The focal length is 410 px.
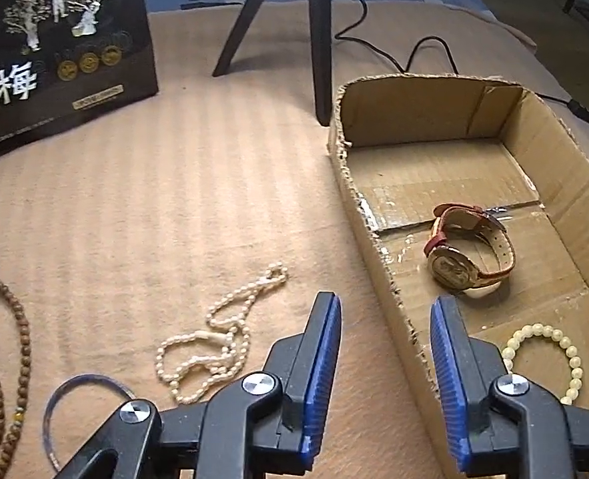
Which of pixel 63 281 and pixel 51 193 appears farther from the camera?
pixel 51 193

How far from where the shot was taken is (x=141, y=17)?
28.3 cm

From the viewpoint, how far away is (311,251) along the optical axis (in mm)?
262

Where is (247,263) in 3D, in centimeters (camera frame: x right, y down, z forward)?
(-2.9, 1.5, 25.6)

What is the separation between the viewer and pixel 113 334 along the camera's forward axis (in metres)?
0.225

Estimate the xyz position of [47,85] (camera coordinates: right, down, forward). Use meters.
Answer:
(-0.210, -0.115, 0.276)

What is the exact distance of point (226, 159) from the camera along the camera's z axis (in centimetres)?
30.4

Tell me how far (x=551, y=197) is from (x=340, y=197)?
6.58 inches

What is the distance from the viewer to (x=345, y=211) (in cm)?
28.0

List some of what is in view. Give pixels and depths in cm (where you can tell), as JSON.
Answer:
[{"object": "white pearl necklace", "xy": [221, 335]}, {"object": "black printed bag", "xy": [32, 41]}, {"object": "thin blue bangle", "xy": [84, 411]}, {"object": "tan ribbed cover", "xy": [147, 207], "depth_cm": 27.6}, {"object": "red strap", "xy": [470, 251]}]

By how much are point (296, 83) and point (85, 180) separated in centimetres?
20.6

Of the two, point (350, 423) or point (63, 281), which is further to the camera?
point (63, 281)

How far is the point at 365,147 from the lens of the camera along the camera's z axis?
0.308 m

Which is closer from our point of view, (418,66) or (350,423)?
(350,423)

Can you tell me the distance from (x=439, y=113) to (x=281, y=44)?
0.640ft

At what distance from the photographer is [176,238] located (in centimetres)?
26.4

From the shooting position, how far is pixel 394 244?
26.2cm

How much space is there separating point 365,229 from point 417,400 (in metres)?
0.097
